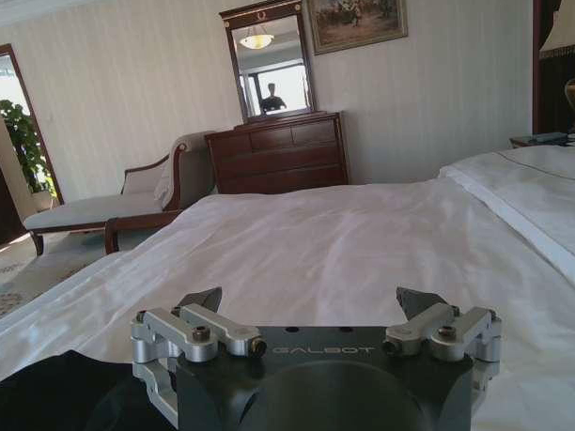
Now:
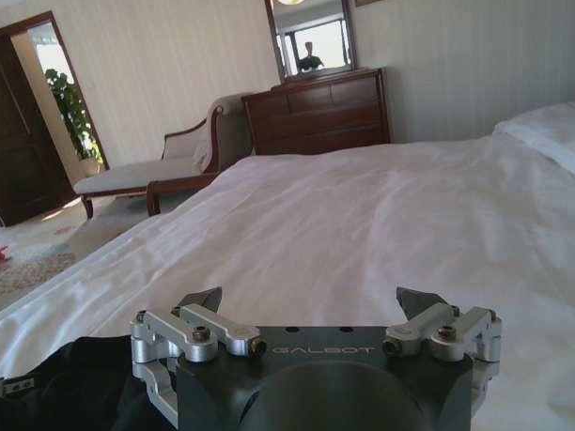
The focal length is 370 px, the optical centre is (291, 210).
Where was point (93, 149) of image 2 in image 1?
[47, 183]
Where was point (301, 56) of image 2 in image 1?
[263, 97]
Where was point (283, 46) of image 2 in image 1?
[246, 87]
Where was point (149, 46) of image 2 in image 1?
[113, 82]
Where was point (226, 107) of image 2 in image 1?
[189, 144]
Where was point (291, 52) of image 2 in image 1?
[254, 92]
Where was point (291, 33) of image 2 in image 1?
[254, 74]
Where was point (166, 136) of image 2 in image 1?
[127, 171]
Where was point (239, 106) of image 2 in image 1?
[202, 144]
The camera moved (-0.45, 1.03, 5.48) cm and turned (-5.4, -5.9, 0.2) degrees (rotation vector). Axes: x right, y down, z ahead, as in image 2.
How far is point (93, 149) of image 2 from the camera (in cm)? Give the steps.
Match in image 1: (47, 183)
Lens distortion: small
With the camera's turn undone = (47, 183) rotated by (5.4, 5.9, -0.2) degrees = (96, 151)
Parallax in x = 96 - 93 = 3 px, too small to triangulate
Depth ≈ 540.9 cm
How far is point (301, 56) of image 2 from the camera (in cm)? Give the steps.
Match in image 1: (263, 97)
Lens distortion: small
With the camera's turn undone = (263, 97) rotated by (5.4, 5.9, -0.2) degrees = (300, 58)
Parallax in y = 58 - 56 = 2 px, too small to triangulate
Depth ≈ 323.2 cm
